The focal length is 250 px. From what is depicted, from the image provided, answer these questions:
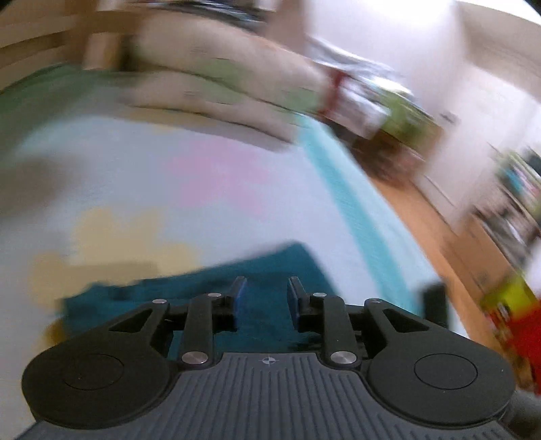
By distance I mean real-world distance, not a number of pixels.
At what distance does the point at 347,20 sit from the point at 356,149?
1.089 metres

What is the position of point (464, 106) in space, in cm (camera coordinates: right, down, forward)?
(192.3, -118.0, 170.5)

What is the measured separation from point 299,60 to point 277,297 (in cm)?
66.6

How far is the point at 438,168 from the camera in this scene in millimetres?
1995

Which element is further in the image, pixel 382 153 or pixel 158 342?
pixel 382 153

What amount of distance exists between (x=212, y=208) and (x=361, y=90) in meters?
1.481

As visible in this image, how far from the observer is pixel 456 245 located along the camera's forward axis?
4.409 ft

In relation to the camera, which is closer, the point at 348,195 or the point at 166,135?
the point at 166,135

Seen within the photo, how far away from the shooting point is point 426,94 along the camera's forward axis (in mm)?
1866

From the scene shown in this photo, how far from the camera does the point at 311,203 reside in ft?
1.819

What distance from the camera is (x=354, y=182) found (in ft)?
2.463

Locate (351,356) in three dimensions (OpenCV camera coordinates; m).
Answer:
(0.023, 0.036, 0.060)

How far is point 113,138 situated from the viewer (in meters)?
0.449

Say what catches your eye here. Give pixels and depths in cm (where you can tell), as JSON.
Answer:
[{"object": "wooden floor", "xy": [440, 237], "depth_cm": 151.9}, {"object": "pale sheet", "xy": [135, 176], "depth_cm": 39.8}, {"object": "pants", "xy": [210, 288]}]

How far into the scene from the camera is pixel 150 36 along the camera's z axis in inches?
17.91

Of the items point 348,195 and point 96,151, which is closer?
point 96,151

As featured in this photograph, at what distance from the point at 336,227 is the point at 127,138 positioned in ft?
1.639

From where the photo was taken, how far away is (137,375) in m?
0.049
